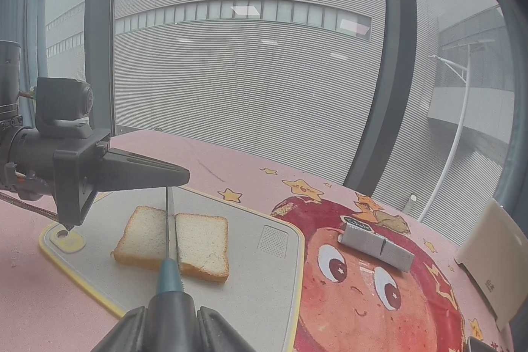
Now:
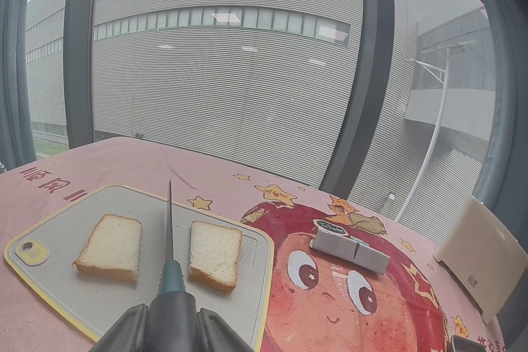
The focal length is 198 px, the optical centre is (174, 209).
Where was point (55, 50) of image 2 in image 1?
[76, 44]
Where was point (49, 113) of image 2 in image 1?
hidden
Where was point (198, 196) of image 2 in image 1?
[228, 188]
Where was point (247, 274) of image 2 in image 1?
[279, 265]
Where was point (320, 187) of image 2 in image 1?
[345, 185]
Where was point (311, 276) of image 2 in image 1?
[340, 270]
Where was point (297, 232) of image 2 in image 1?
[326, 227]
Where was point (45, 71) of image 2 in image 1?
[66, 67]
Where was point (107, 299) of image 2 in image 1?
[146, 285]
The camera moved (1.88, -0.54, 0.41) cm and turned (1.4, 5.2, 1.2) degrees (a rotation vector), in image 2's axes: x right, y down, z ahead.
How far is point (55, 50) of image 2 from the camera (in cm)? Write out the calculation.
In image 1: (76, 44)
Lens distortion: too large to triangulate
Estimated depth ≈ 109.3 cm
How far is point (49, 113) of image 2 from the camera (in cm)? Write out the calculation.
In image 1: hidden, so can't triangulate
Estimated depth ≈ 143.0 cm
